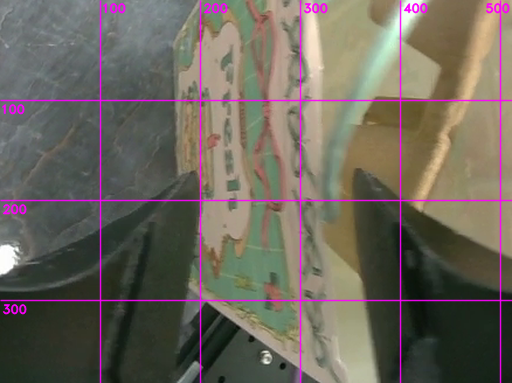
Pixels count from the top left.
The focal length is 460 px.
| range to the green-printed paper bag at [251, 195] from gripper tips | 0.054 meters |
